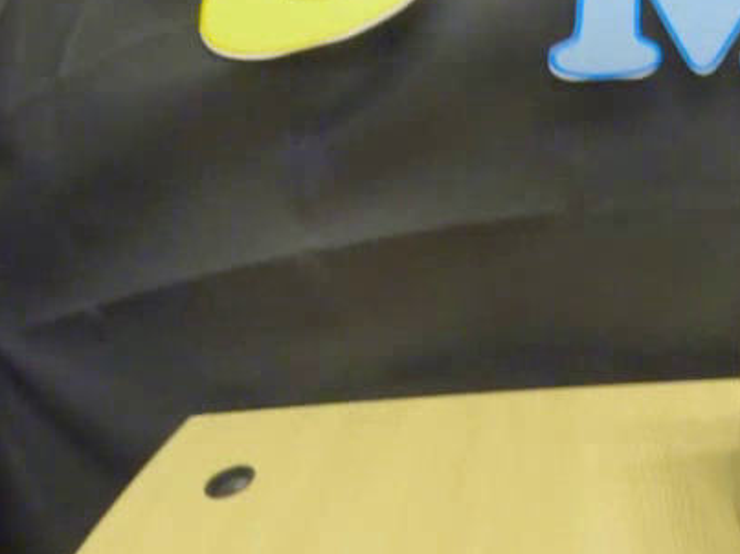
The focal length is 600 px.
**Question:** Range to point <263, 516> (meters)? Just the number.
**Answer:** 0.468

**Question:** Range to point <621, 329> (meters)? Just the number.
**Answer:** 0.635

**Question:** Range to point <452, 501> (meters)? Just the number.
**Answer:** 0.421

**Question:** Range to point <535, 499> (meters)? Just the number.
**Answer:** 0.395

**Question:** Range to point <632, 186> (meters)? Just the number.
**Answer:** 0.599

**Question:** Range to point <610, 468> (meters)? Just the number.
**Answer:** 0.412

